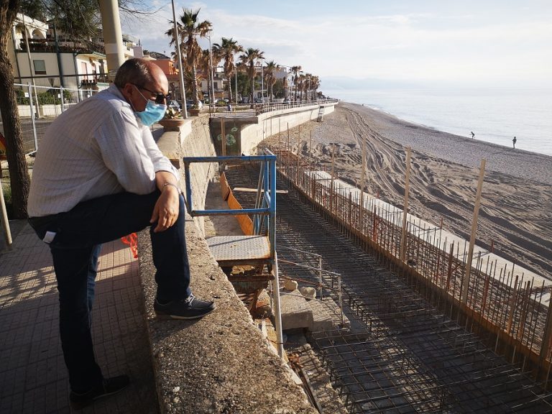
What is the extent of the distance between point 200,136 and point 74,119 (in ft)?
60.6

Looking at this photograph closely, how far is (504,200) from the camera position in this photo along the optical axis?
77.3 feet

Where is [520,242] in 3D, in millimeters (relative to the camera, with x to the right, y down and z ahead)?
(10327, 1501, 17328)

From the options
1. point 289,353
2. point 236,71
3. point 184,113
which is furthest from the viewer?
point 236,71

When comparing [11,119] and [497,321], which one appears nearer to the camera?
[11,119]

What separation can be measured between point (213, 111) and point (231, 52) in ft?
68.2

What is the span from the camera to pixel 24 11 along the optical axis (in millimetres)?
8602

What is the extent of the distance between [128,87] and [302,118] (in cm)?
5741

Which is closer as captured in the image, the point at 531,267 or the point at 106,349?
the point at 106,349

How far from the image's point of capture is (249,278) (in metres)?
4.52

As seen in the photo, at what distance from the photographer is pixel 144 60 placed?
6.95 feet

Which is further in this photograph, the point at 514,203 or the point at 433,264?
the point at 514,203

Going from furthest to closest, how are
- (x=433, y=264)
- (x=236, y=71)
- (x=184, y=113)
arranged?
(x=236, y=71)
(x=184, y=113)
(x=433, y=264)

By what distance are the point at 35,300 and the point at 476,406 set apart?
6761mm

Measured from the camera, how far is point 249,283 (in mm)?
4543

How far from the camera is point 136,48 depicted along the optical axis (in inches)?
273

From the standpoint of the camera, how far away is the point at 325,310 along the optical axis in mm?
8539

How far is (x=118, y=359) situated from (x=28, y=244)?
3.69 metres

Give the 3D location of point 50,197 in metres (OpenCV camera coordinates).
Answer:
(-1.05, -0.05, 1.91)

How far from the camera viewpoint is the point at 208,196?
1730 centimetres

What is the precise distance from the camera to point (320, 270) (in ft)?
29.7

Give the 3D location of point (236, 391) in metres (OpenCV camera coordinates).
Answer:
(-0.17, 0.80, 1.78)

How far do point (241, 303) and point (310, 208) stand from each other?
15.2 meters
